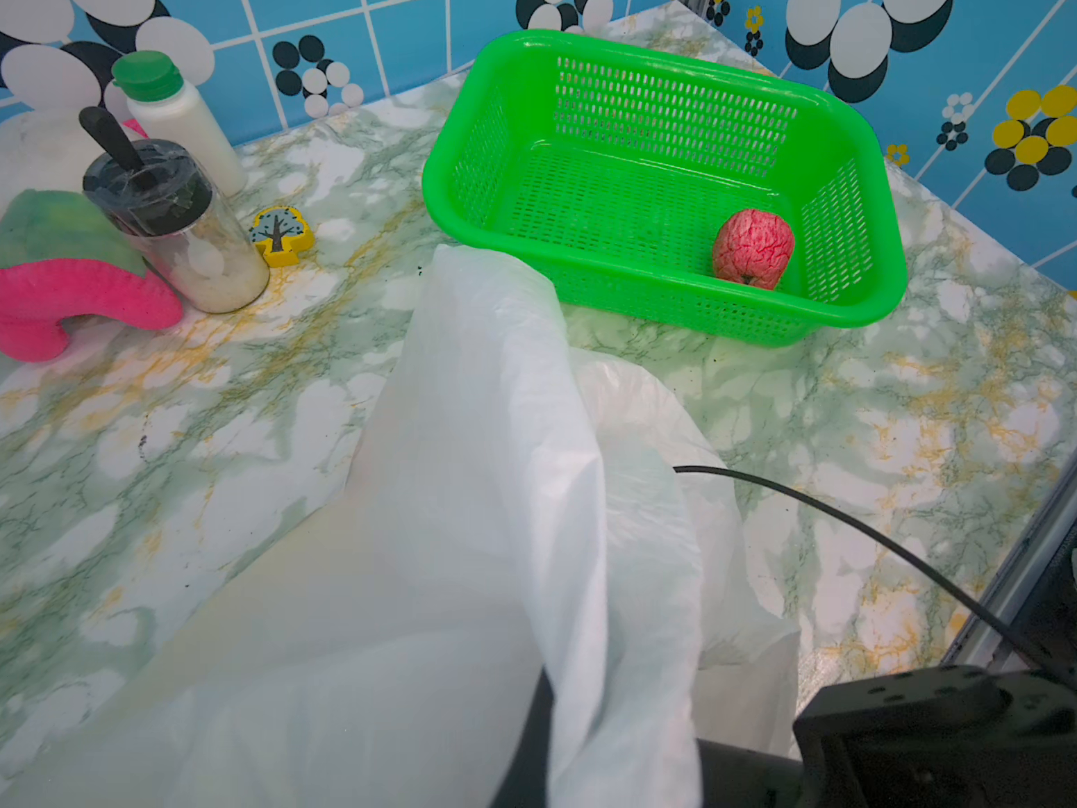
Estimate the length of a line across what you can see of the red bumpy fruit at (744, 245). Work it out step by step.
True size ~ 6.7 cm
Edge pixels: (716, 238), (791, 257)
Size in pixels = sqrt((791 - 716)**2 + (257 - 238)**2) = 77 px
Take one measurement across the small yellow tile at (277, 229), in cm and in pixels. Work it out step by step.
True size ~ 5.8 cm
Edge pixels: (266, 209), (297, 263)
Size in pixels = sqrt((297 - 266)**2 + (263 - 209)**2) = 62 px
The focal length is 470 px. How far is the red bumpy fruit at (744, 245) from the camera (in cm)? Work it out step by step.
Depth = focal length * true size / size in pixels = 470 * 6.7 / 77 = 40.9 cm
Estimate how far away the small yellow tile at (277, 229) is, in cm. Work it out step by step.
Depth = focal length * true size / size in pixels = 470 * 5.8 / 62 = 44.0 cm
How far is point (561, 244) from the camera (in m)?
0.458
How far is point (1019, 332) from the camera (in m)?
0.470
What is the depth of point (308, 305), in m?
0.401
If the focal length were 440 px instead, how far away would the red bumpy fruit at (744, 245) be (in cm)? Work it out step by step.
Depth = focal length * true size / size in pixels = 440 * 6.7 / 77 = 38.3 cm
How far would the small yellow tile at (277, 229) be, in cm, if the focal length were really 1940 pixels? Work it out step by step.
Depth = focal length * true size / size in pixels = 1940 * 5.8 / 62 = 181.5 cm
